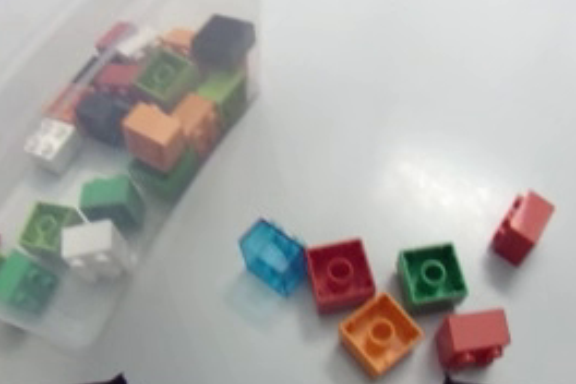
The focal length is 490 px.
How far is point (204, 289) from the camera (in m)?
0.29
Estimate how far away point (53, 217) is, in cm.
19.5
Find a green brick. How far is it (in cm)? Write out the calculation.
Location: (426, 265)
Edges: (402, 283), (460, 271)
Span in pixels = sqrt((460 - 402)**2 + (283 - 271)**2) = 59 px
Physical span ~ 3.4 cm
Distance = focal length * physical span / span in pixels = 490 * 3.4 / 59 = 28.2 cm
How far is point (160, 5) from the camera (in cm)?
19.0
